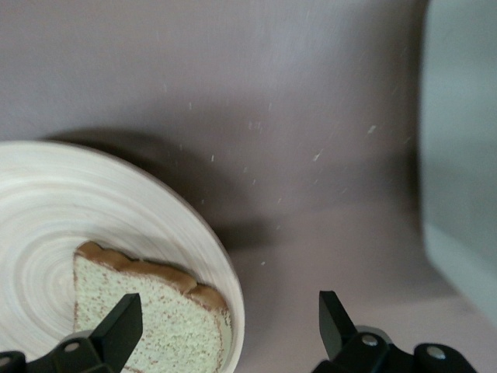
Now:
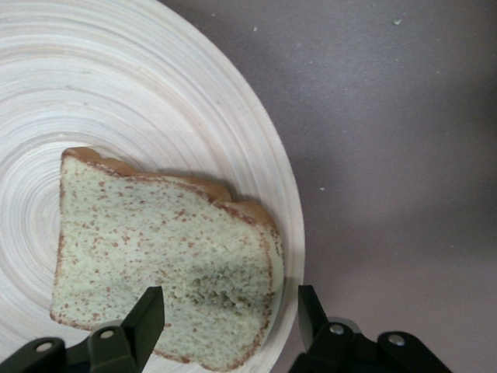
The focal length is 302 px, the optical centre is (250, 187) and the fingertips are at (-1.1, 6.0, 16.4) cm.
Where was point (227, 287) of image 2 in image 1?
[194, 343]
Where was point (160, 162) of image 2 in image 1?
[145, 253]
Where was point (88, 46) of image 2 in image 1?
[88, 184]
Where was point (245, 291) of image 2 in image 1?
[205, 346]
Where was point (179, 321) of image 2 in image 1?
[163, 360]
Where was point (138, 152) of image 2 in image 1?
[130, 246]
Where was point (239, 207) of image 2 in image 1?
[201, 298]
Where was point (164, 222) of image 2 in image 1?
[150, 301]
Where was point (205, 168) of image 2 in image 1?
[177, 260]
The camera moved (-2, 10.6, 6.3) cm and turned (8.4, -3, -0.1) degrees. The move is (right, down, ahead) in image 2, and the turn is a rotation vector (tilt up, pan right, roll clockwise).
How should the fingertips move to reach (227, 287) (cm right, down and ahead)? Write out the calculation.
In image 1: (194, 343)
Lens distortion: small
Without the rotation = (194, 343) rotated by (-8.4, 3, 0.1) degrees = (205, 402)
Parallax in y = 402 - 287 = 115 px
Pixels from centre = 402 - 187 = 215 px
Depth = (focal length × move down - pixels from centre × move ahead) / parallax = (302 × 10.6 - 215 × 6.3) / 115 = (3201.2 - 1354.5) / 115 = 1846.7 / 115 = 16.1 cm
Right of the camera = (x - centre x) × depth / focal length = (227 - 250) × 16.1 / 302 = -1.2 cm
Down from the camera = (y - centre y) × depth / focal length = (287 - 187) × 16.1 / 302 = 5.3 cm
Offset = (right, down, depth) - fingertips = (-1.2, 5.3, 16.1) - (-1.1, 6.0, 16.4) = (-0.1, -0.7, -0.3) cm
Between the fingers? yes
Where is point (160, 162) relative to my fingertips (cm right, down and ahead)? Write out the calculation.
In image 1: (145, 253)
Lens distortion: small
Without the rotation = (145, 253) rotated by (-8.4, 3, 0.1) degrees = (158, 300)
Parallax in y = 300 - 162 = 138 px
Pixels from centre = 300 - 187 = 113 px
Depth = (focal length × move down - pixels from centre × move ahead) / parallax = (302 × 10.6 - 113 × 6.3) / 138 = (3201.2 - 711.9) / 138 = 2489.3 / 138 = 18.0 cm
Right of the camera = (x - centre x) × depth / focal length = (160 - 250) × 18.0 / 302 = -5.4 cm
Down from the camera = (y - centre y) × depth / focal length = (162 - 187) × 18.0 / 302 = -1.5 cm
Offset = (right, down, depth) - fingertips = (-5.4, -1.5, 18.0) - (-1.1, 6.0, 16.4) = (-4.3, -7.5, 1.6) cm
Between the fingers? no
